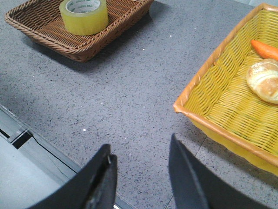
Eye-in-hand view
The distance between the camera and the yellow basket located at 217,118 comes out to 36.0 centimeters.
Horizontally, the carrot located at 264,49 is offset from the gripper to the right.
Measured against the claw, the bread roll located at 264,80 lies right.
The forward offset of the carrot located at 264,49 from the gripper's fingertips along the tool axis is 36.1 centimeters.
